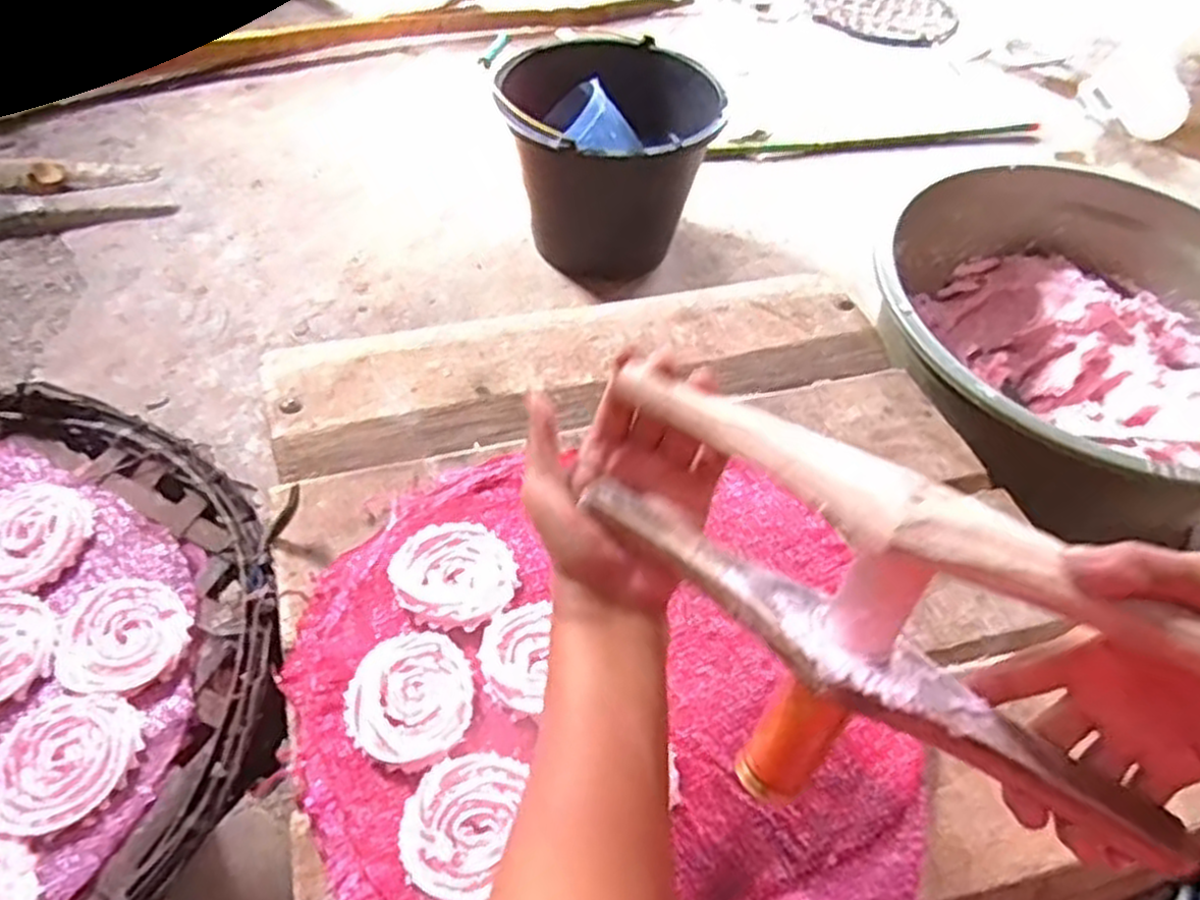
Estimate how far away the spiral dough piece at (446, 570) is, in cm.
51.5
